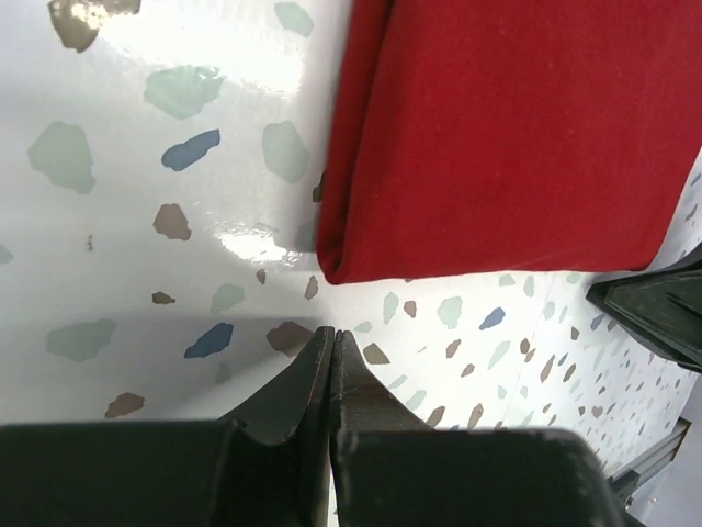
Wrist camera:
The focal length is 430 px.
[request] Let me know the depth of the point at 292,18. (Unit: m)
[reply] It's 0.113 meters away.
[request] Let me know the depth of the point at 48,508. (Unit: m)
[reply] It's 0.029 meters away.
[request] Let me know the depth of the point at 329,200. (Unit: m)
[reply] It's 0.136 meters away.
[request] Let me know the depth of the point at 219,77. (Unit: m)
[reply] It's 0.108 meters away.
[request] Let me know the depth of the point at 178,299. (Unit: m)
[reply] It's 0.121 meters away.
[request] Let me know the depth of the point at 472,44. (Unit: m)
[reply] It's 0.135 meters away.
